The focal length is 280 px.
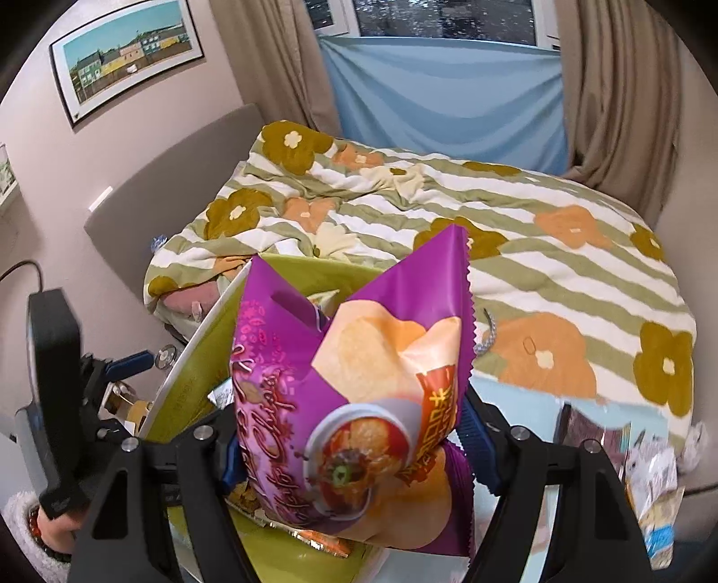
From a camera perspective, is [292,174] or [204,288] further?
[292,174]

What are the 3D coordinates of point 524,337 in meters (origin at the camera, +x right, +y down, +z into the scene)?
(0.348, 0.066, 0.503)

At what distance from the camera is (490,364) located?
480 millimetres

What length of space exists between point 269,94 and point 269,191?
2.296 feet

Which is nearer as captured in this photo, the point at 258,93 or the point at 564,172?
the point at 564,172

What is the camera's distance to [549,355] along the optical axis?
46.7 centimetres

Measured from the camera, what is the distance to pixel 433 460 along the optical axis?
0.080m

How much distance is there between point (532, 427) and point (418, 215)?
69.9cm

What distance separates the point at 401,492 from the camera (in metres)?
0.076

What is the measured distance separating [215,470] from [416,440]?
0.060m

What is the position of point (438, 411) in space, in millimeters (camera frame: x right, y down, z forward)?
(22, 29, 71)

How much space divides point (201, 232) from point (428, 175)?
0.855m

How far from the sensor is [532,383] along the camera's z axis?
0.440 m

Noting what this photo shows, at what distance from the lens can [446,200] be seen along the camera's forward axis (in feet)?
2.736

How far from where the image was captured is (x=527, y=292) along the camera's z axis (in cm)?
57.2

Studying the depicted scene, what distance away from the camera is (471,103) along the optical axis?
973mm

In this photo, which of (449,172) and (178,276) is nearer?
(178,276)

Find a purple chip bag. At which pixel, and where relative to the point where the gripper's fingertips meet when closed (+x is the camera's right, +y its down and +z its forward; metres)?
[359, 404], offset (-0.001, -0.012, -0.065)
